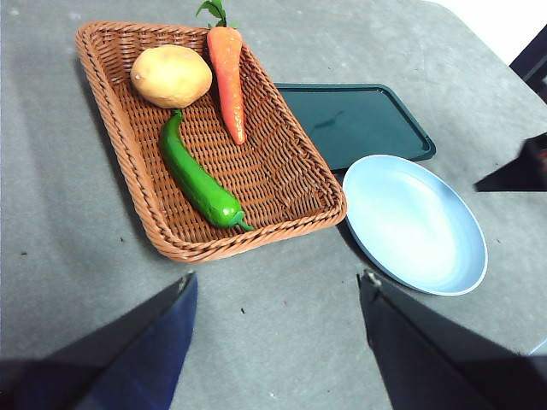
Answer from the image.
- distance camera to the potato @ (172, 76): 394 millimetres
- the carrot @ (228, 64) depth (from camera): 437 millimetres
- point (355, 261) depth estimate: 422 millimetres
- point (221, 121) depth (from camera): 455 millimetres
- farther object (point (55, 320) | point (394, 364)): Point (55, 320)
